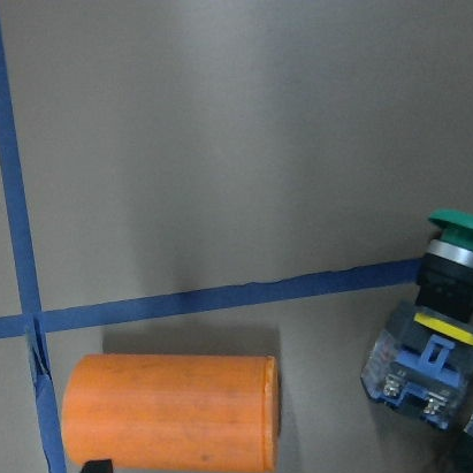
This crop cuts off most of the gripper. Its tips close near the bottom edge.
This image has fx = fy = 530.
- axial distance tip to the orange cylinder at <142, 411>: 4.2 centimeters
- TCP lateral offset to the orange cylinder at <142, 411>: Left by 4.6 centimeters
